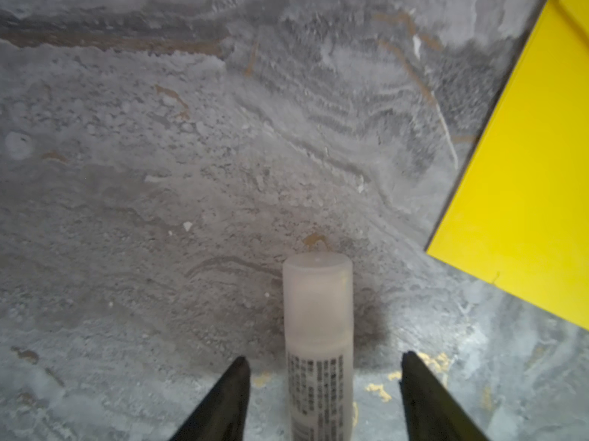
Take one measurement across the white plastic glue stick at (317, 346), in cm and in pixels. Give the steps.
True size: about 2.2 cm
Opposite edges: (286, 347), (352, 345)
Size in the image = sqrt((352 - 286)^2 + (347 - 345)^2) = 66 px
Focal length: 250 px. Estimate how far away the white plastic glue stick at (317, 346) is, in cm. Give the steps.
Distance from the camera = focal length * true size / size in the image = 250 * 2.2 / 66 = 8.3 cm
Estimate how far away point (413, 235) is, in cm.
10.4
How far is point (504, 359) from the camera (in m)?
0.110
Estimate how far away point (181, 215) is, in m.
0.103
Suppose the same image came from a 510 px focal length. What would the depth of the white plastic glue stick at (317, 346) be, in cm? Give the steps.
Distance from the camera = focal length * true size / size in the image = 510 * 2.2 / 66 = 17.0 cm
